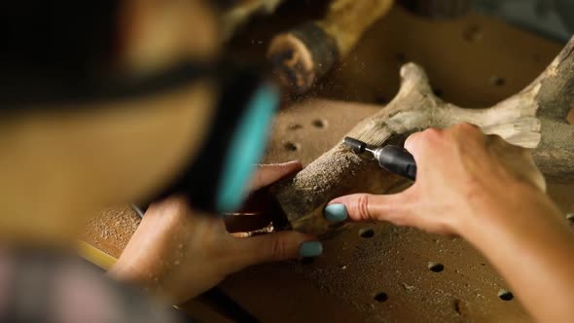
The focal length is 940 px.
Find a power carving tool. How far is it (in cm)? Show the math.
Location: (386, 157)
Opposite edges: (343, 139), (415, 169)
Apparent span = √((415 - 343)² + (169 - 139)²) = 78 px
Physical span ≈ 5.8 cm
Distance from the camera = focal length · physical span / apparent span = 940 · 5.8 / 78 = 69.9 cm
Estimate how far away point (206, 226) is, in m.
0.70
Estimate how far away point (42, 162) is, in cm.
42.1
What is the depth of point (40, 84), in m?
0.41
